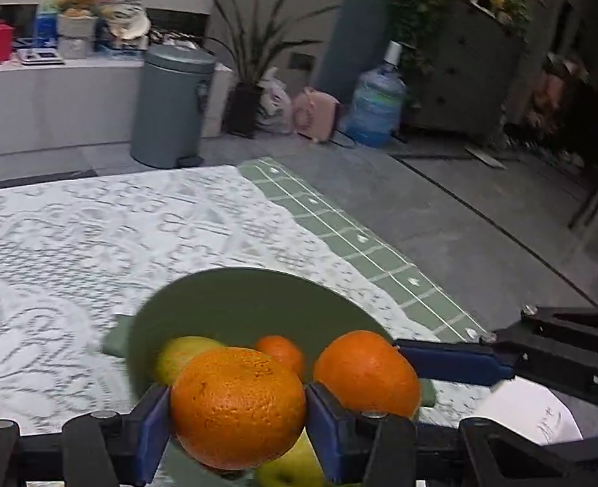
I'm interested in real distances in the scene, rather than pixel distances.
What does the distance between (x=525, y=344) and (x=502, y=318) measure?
4.591 ft

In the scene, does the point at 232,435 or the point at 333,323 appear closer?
the point at 232,435

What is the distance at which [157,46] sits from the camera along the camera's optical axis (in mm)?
1480

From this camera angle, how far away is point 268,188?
0.698 meters

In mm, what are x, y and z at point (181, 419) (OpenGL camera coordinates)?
(-34, -52, -130)

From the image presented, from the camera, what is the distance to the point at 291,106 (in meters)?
2.271

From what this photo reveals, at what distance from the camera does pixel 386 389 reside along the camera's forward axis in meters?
0.179

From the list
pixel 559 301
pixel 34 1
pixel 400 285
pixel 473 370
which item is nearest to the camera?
pixel 473 370

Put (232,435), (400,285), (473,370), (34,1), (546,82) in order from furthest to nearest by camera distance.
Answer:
(546,82) → (34,1) → (400,285) → (473,370) → (232,435)

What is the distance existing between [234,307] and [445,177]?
231.4 cm

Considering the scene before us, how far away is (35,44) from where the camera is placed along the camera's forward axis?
1.443m

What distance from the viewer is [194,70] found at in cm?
144.8

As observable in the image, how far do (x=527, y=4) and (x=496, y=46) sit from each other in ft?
3.493

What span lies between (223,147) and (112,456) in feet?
6.243

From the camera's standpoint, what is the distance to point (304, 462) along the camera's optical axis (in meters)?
0.260

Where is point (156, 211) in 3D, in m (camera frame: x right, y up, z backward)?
(-0.172, 0.040, -0.556)

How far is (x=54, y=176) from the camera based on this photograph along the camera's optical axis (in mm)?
1370

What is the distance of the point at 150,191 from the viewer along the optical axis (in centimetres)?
59.1

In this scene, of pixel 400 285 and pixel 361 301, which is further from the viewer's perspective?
pixel 400 285

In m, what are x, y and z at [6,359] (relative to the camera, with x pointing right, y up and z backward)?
(-0.225, -0.088, -0.309)

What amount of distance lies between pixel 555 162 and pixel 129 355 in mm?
5029

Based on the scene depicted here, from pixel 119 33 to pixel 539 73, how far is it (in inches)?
165.92

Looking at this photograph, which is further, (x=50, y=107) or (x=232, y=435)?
(x=50, y=107)
